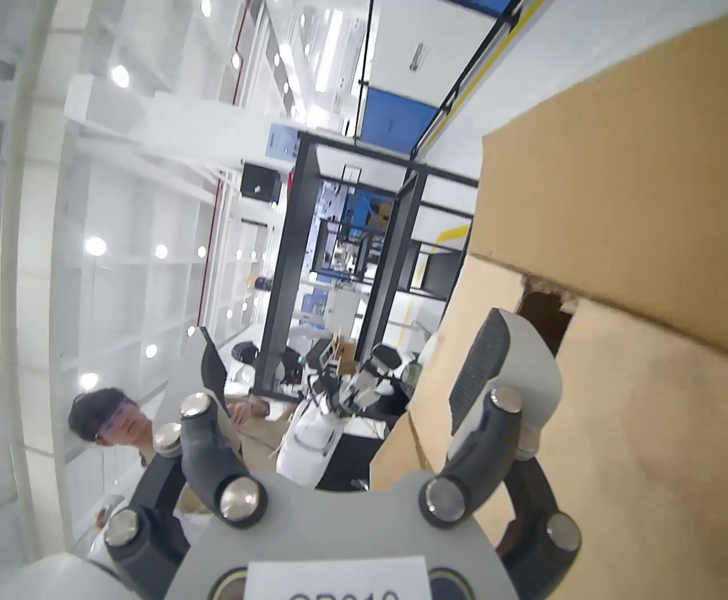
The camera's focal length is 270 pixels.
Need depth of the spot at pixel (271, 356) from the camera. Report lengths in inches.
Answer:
Looks like 33.1 in.
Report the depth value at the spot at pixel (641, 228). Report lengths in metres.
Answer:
Its depth is about 0.114 m.
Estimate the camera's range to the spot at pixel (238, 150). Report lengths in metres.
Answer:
3.600 m, roughly.
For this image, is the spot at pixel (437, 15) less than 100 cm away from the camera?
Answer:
Nope
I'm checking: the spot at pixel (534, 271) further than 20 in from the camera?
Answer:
Nope
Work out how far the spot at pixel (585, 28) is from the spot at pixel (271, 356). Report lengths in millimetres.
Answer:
Estimated: 1949 mm.
